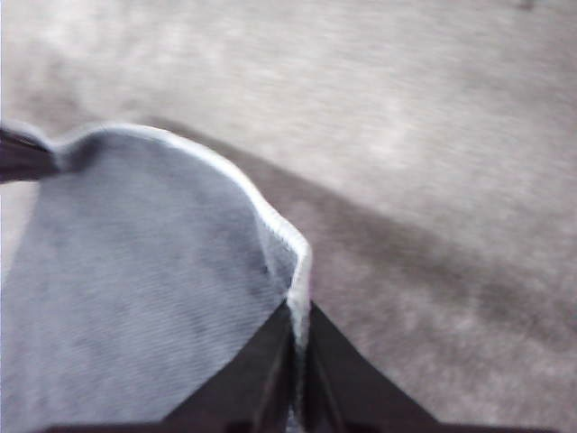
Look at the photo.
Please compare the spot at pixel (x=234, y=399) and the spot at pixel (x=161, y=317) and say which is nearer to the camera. spot at pixel (x=234, y=399)
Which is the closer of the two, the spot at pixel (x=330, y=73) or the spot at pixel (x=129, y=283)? spot at pixel (x=330, y=73)
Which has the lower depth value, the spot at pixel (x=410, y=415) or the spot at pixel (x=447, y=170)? spot at pixel (x=410, y=415)
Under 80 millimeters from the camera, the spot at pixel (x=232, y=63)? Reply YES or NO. NO.
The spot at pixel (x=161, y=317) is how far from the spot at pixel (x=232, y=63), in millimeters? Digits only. 116
